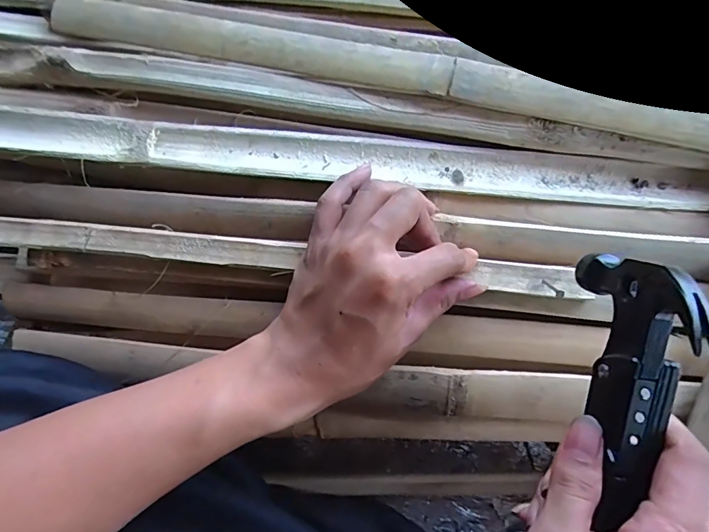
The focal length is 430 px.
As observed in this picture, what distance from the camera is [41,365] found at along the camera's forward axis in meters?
0.288

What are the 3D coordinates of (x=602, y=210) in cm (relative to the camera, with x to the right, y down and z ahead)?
(15.9, -3.6, 28.3)

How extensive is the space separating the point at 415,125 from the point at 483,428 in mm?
211

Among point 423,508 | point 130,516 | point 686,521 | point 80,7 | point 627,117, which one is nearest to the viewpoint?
point 686,521

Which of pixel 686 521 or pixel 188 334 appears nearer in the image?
pixel 686 521

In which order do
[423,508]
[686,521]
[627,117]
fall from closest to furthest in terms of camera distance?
1. [686,521]
2. [627,117]
3. [423,508]

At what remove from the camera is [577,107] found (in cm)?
27.1

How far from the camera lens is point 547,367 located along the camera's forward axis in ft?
0.935

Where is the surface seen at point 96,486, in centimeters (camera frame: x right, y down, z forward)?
(-12.4, 10.5, 19.8)

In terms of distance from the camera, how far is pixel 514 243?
0.282 meters

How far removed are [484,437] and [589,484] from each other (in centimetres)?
10.2

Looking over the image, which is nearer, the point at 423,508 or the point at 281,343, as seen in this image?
the point at 281,343

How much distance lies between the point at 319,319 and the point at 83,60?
0.836 feet

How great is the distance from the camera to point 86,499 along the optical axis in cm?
19.7

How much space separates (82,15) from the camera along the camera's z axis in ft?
1.007

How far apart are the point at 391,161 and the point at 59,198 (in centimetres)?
24.3

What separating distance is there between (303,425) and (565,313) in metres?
0.191

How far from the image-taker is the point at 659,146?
0.277 meters

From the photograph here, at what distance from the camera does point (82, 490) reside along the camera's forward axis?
0.196m

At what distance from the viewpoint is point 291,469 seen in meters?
0.370

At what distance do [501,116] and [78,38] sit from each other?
1.050 ft

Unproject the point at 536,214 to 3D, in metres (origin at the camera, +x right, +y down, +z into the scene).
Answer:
(0.119, -0.034, 0.286)
